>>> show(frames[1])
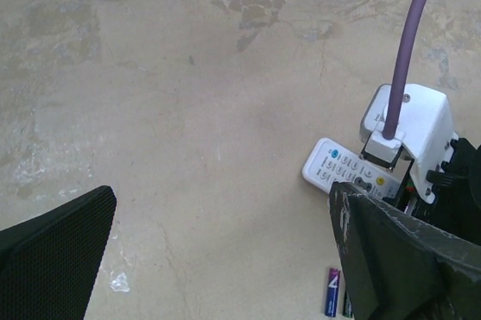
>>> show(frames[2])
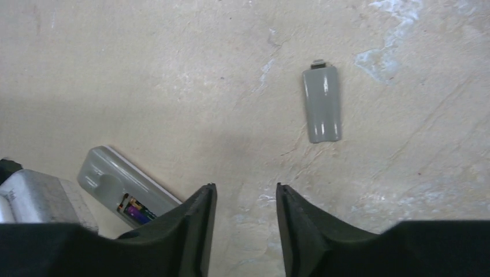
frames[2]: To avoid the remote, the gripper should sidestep right.
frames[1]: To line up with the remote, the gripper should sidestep right.
